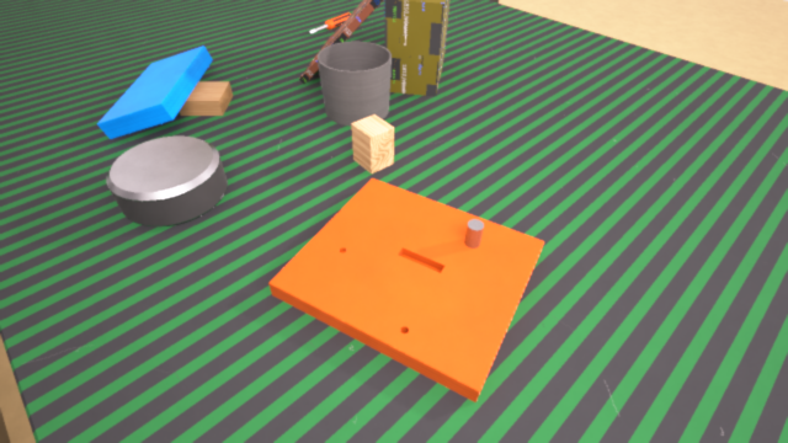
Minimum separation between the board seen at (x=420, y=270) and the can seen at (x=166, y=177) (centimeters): 9.8 cm
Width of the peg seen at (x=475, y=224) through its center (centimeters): 1.1 cm
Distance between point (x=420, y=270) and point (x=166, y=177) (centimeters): 20.7 cm
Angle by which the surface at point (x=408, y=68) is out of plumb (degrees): 0°
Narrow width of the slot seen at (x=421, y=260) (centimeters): 0.8 cm
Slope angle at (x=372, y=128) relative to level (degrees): 1°
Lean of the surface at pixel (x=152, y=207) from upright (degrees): 0°
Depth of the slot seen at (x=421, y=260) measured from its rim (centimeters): 0.7 cm
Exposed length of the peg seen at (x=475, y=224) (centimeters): 1.8 cm
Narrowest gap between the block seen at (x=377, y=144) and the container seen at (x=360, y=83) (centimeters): 4.5 cm
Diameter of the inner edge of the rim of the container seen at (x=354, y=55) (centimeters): 7.2 cm
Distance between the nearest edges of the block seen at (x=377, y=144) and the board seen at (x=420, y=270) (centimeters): 2.3 cm
